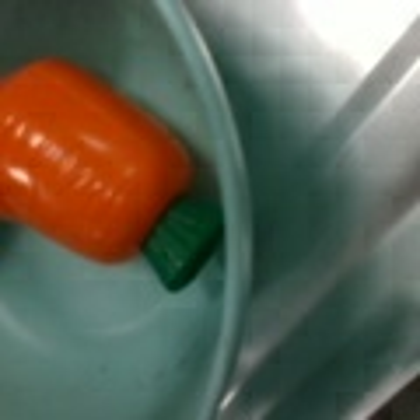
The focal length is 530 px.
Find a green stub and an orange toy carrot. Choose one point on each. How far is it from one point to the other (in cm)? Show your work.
Green stub: pixel (183, 243), depth ≈ 10.5 cm
Orange toy carrot: pixel (89, 159), depth ≈ 10.4 cm
Offset in the image plane ≈ 2.5 cm
Depth offset = 10.5 - 10.4 = 0.1 cm
Distance = √(offset in the image plane² + depth offset²) = √(2.5² + 0.1²) = 2.5 cm
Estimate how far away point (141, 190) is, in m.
0.103
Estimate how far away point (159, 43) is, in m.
0.115
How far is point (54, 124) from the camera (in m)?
0.106
